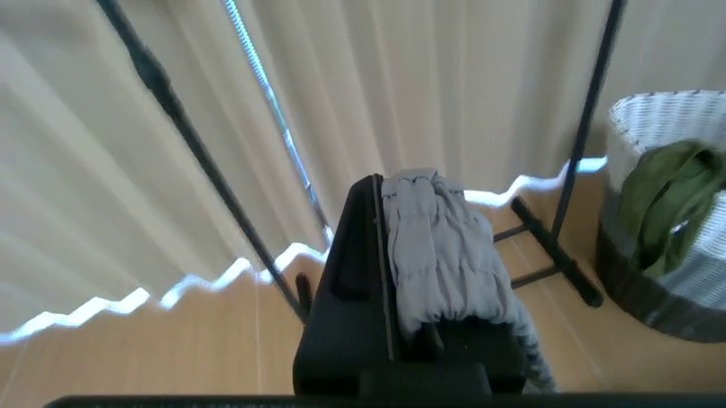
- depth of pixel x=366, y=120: 928 mm.
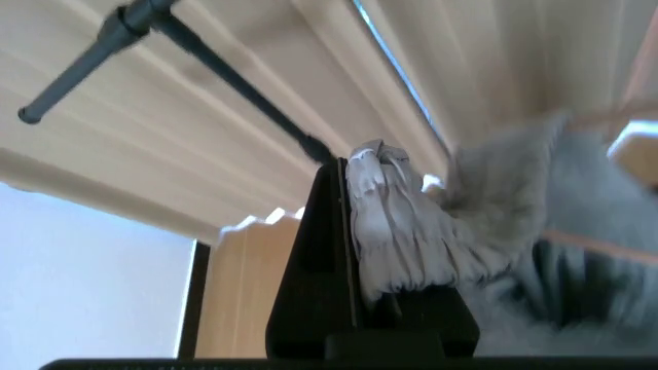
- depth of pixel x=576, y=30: 643 mm.
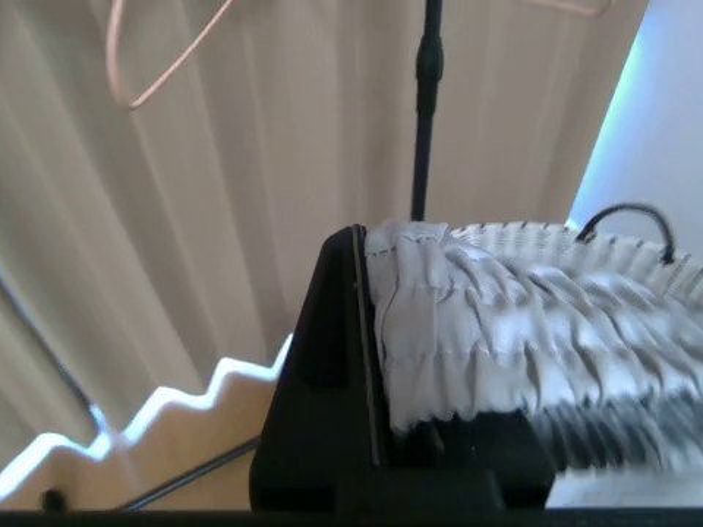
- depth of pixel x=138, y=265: 835 mm.
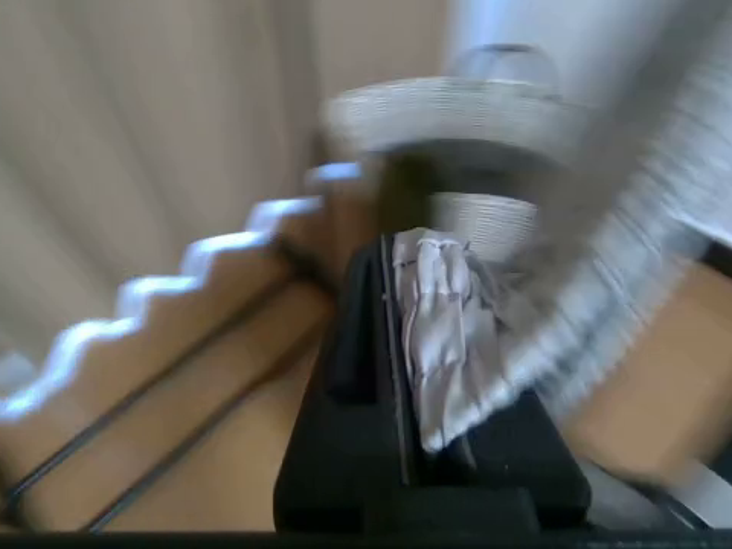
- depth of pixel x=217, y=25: 856 mm.
